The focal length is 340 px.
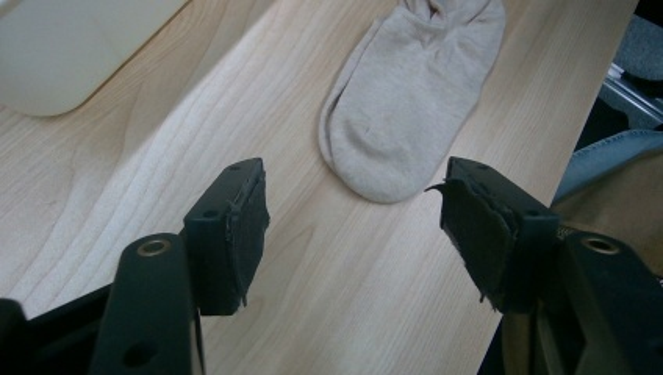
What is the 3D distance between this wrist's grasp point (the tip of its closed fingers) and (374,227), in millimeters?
95

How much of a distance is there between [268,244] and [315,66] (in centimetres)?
12.1

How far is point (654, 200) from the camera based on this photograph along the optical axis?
0.253m

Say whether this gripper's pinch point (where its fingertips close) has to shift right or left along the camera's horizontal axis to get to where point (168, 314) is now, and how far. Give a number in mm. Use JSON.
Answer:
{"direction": "left", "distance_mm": 37}

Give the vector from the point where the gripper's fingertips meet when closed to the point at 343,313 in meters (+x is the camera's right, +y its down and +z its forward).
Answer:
(-0.003, 0.063, 0.077)

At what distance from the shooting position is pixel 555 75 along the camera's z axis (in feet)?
0.846

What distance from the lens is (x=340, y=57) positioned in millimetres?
231

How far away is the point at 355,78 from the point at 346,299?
0.141 meters

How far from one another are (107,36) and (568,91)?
1.016ft

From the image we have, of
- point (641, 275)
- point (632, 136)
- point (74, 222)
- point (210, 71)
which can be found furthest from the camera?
point (632, 136)

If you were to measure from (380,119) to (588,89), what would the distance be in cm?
17.3

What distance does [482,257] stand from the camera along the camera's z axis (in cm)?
8.4

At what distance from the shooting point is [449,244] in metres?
0.210

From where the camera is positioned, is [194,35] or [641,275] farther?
[194,35]

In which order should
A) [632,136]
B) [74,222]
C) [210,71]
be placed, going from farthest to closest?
[632,136], [210,71], [74,222]

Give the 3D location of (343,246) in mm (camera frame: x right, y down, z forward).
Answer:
(7, 34, 200)

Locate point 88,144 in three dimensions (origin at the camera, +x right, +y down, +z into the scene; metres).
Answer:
(-0.138, -0.024, 0.190)

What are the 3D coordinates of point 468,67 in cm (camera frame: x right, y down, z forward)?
(9.9, -8.7, 24.6)

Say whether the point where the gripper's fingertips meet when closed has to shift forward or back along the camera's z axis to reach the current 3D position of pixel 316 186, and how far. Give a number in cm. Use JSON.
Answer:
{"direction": "forward", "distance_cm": 9.2}

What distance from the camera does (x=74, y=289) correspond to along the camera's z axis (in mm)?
172

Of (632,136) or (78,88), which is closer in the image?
(78,88)

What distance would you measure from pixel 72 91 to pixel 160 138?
0.050 meters

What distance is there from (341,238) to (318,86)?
0.328 feet

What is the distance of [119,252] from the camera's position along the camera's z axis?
0.180 metres

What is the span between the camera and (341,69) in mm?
229

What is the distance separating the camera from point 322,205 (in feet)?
0.669
